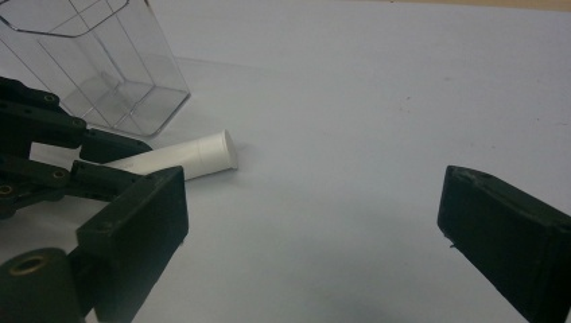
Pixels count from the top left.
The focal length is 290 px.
### At what distance from the camera does the tube at (195, 154) appear?
18.1 centimeters

### Point (193, 284) or point (477, 186): which one is nearer the camera?
point (477, 186)

### Point (334, 76) — depth?
25.1 centimeters

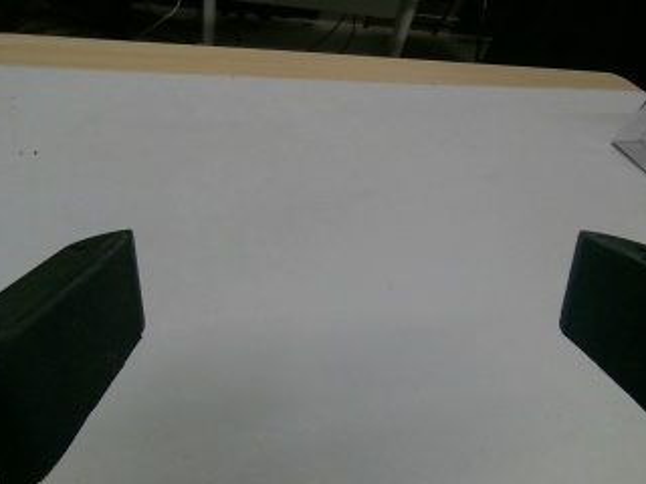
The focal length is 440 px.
### At what distance from the camera does point (568, 396) appear?
22.3 centimeters

### Point (231, 27) or point (467, 39): which one is nearer the camera?
point (231, 27)

### Point (608, 101) — depth?
51.1 centimeters

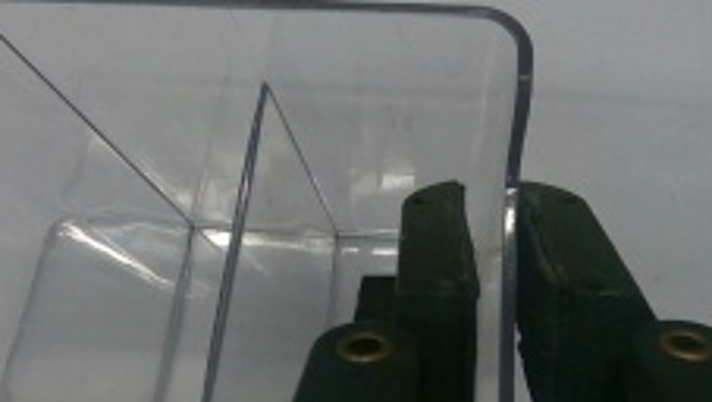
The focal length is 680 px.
### At what distance from the camera does point (597, 1) appear?
21.6 centimeters

### Point (183, 321) or point (650, 362): which one is nearer the camera?
point (650, 362)

### Point (704, 318) — depth?
17.4 centimeters

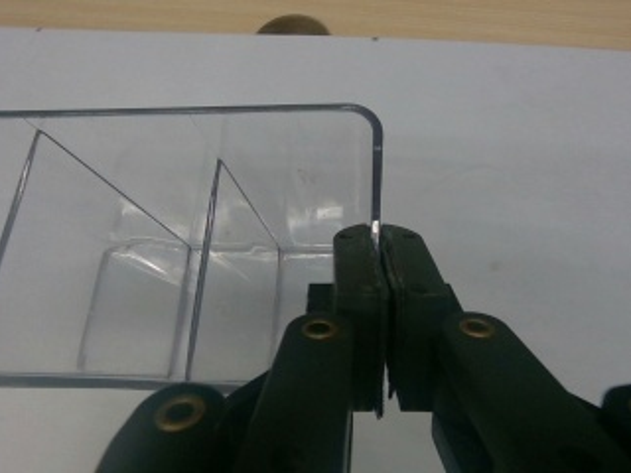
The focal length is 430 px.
### At what distance from the camera does point (525, 359) appear?
6.3 centimeters

### Point (320, 367) or point (413, 192): which one is nearer the camera?
point (320, 367)

### Point (590, 144) — depth?
19.2 centimeters

